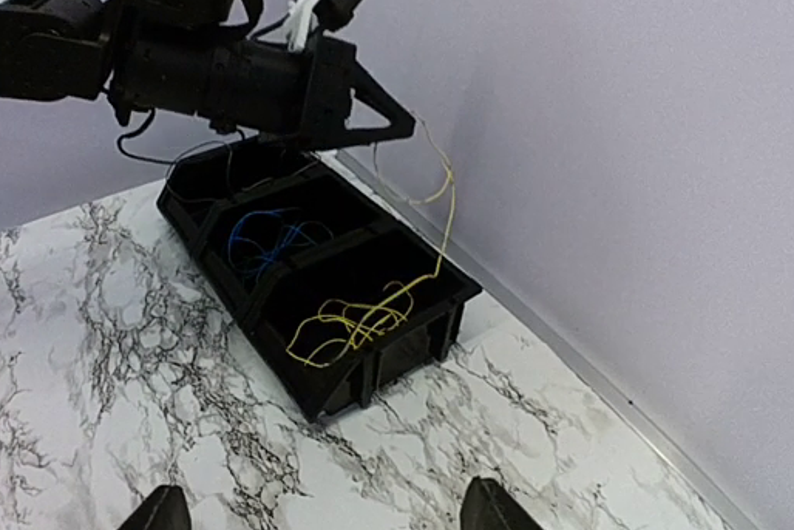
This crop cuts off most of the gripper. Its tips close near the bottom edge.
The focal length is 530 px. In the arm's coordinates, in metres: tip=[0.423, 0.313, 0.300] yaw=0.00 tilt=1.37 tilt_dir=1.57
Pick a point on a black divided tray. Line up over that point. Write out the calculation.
Black divided tray: at (363, 249)
Where the gripper would land: below the image
Error right in the image: about 0.042 m
Error up in the image: about 0.356 m
Image right, in the arm's axes = (cos(yaw), sin(yaw)) = (cos(0.00), sin(0.00)) = (1.000, 0.000)
Image up, in the arm's axes = (-sin(yaw), cos(yaw)) = (0.000, 1.000)
Move = error right * image right + error up * image up = 0.042 * (1.000, 0.000) + 0.356 * (0.000, 1.000) = (0.042, 0.356) m
Goal = tip + move = (0.423, 0.313) + (0.042, 0.356) = (0.465, 0.669) m
Distance to move = sqrt(0.042^2 + 0.356^2) = 0.358 m
Lined up to begin with (within 0.02 m)? 0.358 >= 0.02, so no
